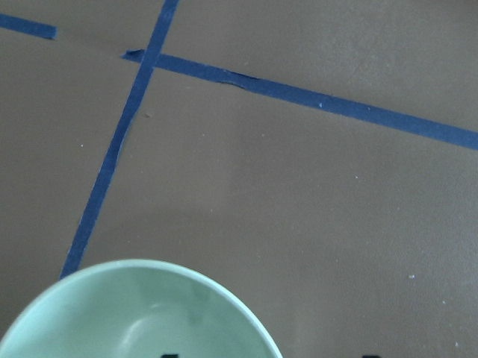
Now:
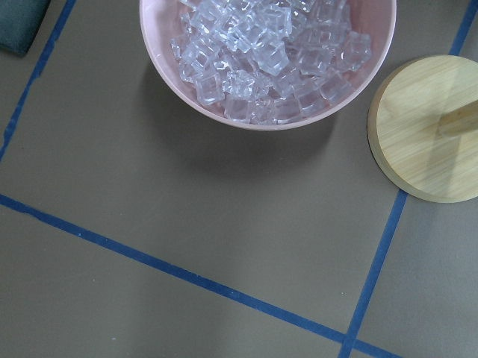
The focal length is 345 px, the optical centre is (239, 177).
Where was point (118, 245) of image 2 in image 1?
[394, 112]
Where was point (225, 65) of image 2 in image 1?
out of view
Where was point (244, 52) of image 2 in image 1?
out of view
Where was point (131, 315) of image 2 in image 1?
[440, 230]
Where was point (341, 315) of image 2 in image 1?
out of view
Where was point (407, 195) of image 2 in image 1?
out of view
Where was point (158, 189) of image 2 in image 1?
[450, 16]
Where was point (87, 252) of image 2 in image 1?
[341, 129]
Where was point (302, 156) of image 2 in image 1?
out of view
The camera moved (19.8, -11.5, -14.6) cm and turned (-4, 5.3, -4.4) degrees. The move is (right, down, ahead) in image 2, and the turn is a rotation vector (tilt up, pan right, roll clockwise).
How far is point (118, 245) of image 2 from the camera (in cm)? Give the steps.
In image 1: (394, 112)
Lens distortion: small
Without the rotation = (394, 112) rotated by (4, -5.3, 4.4) degrees = (364, 100)
Parallax in x = 364 - 118 = 246 px
Pixels from centre = 364 - 239 = 125 px
Depth = (focal length × move right - pixels from centre × move ahead) / parallax = (345 × 19.8 - 125 × (-14.6)) / 246 = (6831 - (-1825)) / 246 = 8656 / 246 = 35.2 cm
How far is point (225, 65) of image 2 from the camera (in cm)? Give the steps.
In image 1: out of view, so can't triangulate
Estimated depth ≈ 30.8 cm
